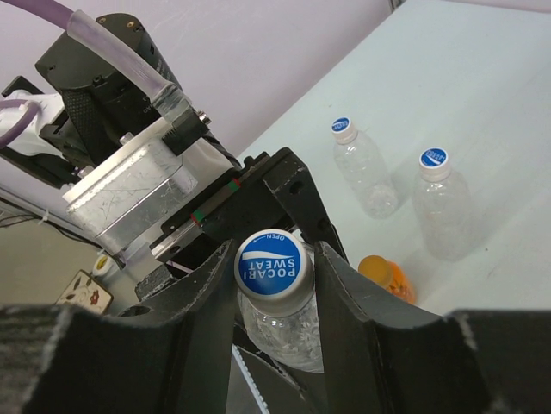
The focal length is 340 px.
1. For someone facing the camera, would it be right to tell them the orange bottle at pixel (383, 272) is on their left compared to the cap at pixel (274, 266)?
yes
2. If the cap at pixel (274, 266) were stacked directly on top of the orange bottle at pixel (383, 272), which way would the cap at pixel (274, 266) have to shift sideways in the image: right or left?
right
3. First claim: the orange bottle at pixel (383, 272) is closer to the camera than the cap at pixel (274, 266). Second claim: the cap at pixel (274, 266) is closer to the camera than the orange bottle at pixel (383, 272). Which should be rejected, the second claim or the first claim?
the first claim
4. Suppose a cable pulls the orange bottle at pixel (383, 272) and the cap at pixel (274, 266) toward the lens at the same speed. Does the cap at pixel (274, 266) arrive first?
yes
